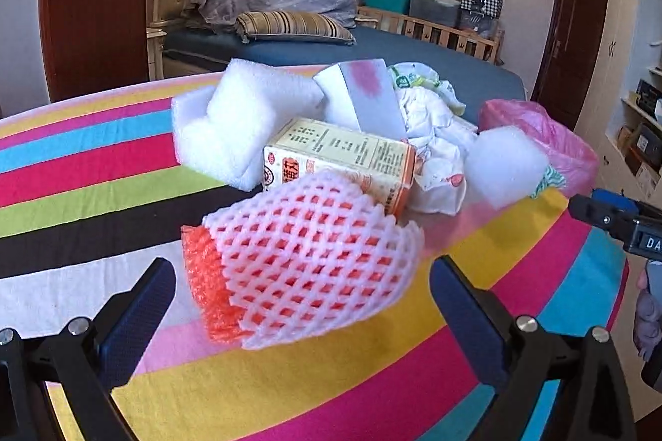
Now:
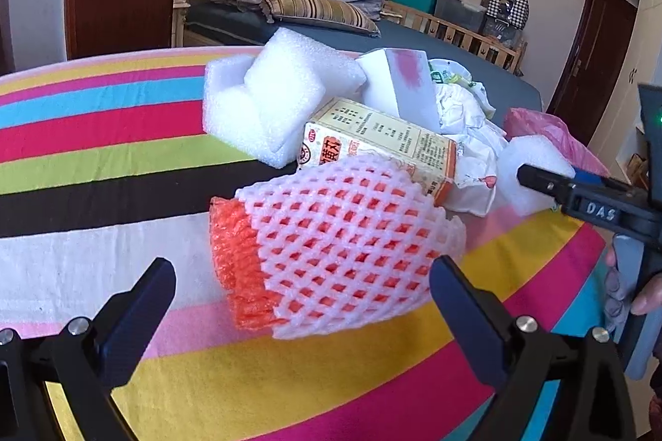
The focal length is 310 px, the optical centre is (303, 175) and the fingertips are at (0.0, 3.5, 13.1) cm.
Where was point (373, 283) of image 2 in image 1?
[329, 292]
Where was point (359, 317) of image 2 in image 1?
[319, 325]
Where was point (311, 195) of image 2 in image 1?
[268, 216]
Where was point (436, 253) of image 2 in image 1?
[388, 259]
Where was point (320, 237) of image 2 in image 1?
[279, 253]
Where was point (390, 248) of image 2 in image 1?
[342, 258]
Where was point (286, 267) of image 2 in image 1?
[248, 284]
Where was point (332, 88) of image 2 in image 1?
[286, 111]
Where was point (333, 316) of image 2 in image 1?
[294, 325]
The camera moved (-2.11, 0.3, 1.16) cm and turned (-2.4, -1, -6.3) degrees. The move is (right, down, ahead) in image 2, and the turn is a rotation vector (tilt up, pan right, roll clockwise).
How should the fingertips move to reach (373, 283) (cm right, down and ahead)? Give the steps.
Match in image 1: (329, 292)
Lens distortion: small
Without the rotation = (329, 292) rotated by (2.4, 1, 6.3) degrees = (322, 280)
Shift in x = 322 - 373 = -51 px
Pixels from centre = 322 - 303 = 19 px
Depth = (focal length * move right - pixels from centre * move ahead) / shift = (310 * (-2.11) - 19 * 1.16) / (-51) = (-654.1 - 22.04) / (-51) = -676.14 / (-51) = 13.3 cm
Right of the camera: about 3.2 cm
Down from the camera: about 4.9 cm
From the fingertips = (right, down, depth) - fingertips = (3.2, 4.9, 13.3) - (0.0, 3.5, 13.1) = (3.2, 1.4, 0.2) cm
Between the fingers? maybe
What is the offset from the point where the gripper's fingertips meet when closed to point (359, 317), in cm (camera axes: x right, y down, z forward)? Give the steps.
Match in image 1: (319, 325)
Lens distortion: too large to triangulate
Estimated depth: about 12.1 cm
Right of the camera: about 2.4 cm
Down from the camera: about 6.1 cm
From the fingertips = (right, down, depth) - fingertips = (2.4, 6.1, 12.1) - (0.0, 3.5, 13.1) = (2.4, 2.6, -1.0) cm
Between the fingers? no
